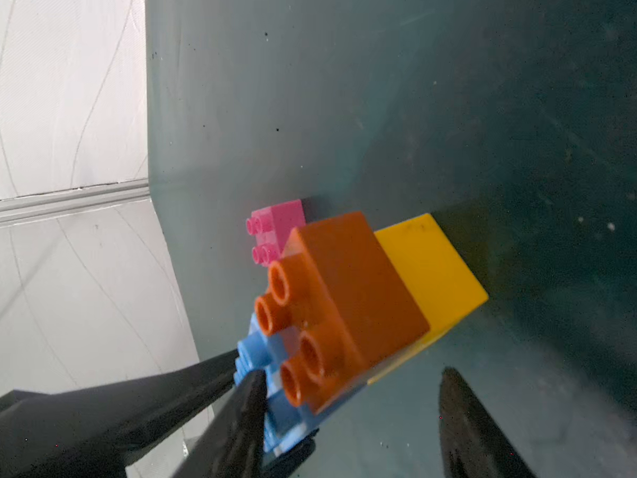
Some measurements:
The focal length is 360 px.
The yellow lego brick located at (446, 291) is the target. How far do I shift sideways and vertically to align? right: 1.2 in, up: 0.6 in
What planar nudge makes the fingers point straight at the orange brick located at (337, 291)? left: 0.1 in, up: 1.3 in
In the approach direction, what's the distance between the fingertips and the yellow lego brick located at (446, 291)? approximately 0.8 in
The orange brick located at (337, 291) — depth? approximately 3.2 in
